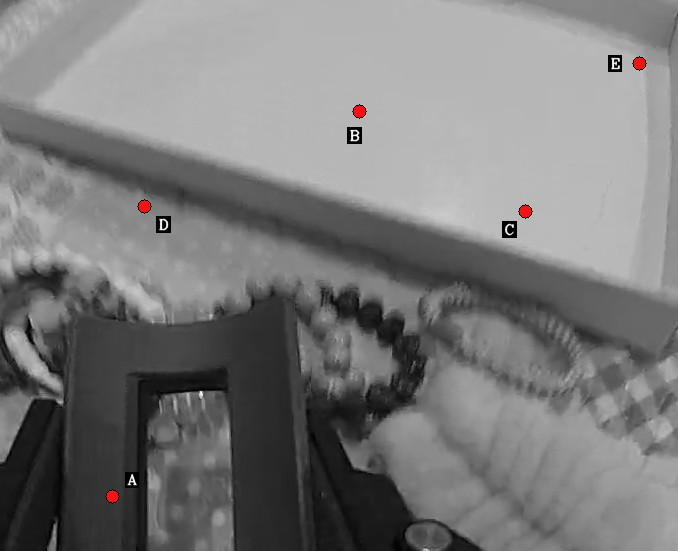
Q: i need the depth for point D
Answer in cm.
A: 25.8 cm
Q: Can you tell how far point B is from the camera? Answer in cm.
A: 28.2 cm
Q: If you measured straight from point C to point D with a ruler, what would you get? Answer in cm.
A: 16.4 cm
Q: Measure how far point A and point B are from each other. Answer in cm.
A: 22.1 cm
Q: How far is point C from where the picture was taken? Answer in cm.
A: 24.6 cm
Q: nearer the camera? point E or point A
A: Point A
